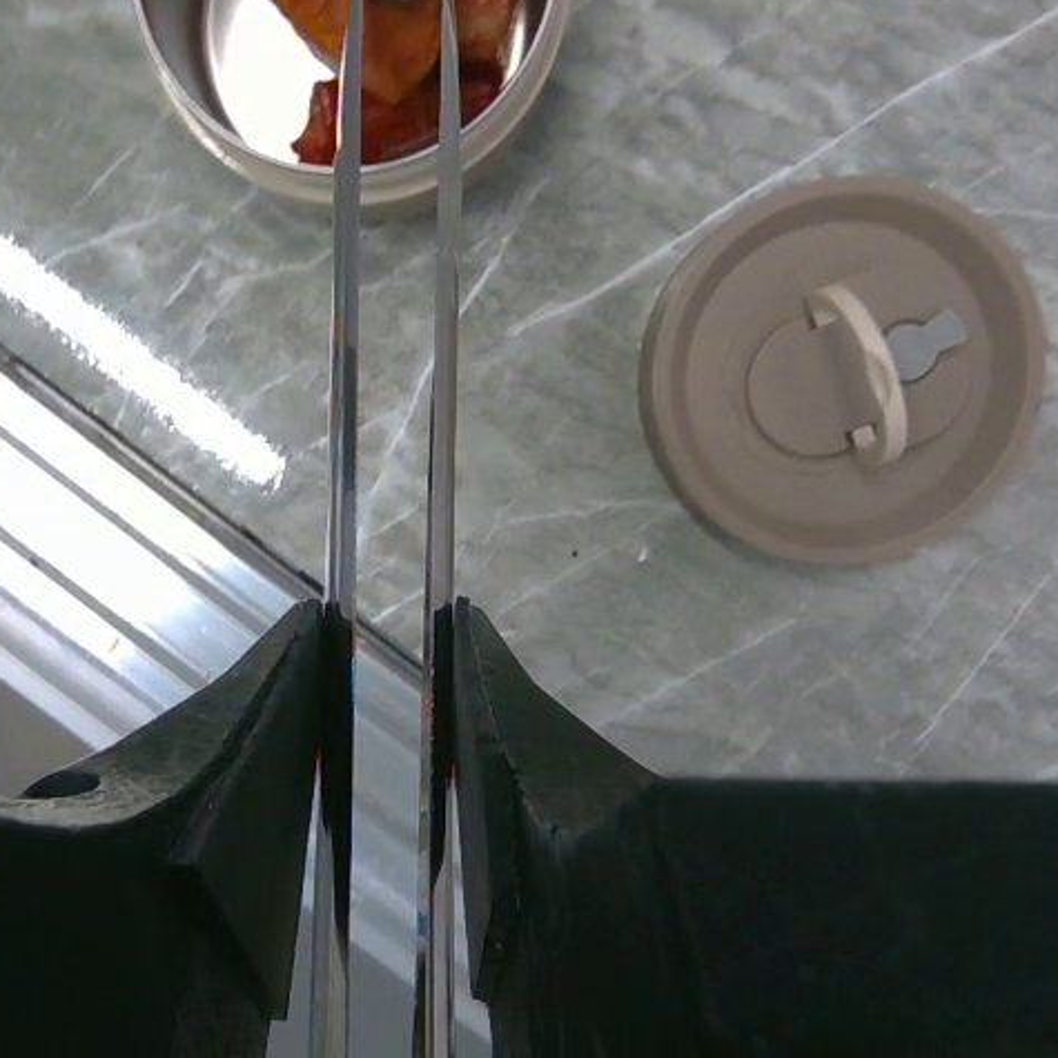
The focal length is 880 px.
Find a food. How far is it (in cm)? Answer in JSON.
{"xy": [404, 32], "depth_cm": 23.8}
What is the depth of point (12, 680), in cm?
30.4
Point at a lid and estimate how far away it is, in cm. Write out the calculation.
Position in the image: (843, 373)
Edges: (755, 543), (930, 193)
Apparent size = √((930 - 755)² + (543 - 193)²) = 391 px
True size ≈ 11.2 cm
Distance = focal length × true size / apparent size = 880 × 11.2 / 391 = 25.2 cm
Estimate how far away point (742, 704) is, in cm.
29.2
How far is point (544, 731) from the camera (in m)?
0.091
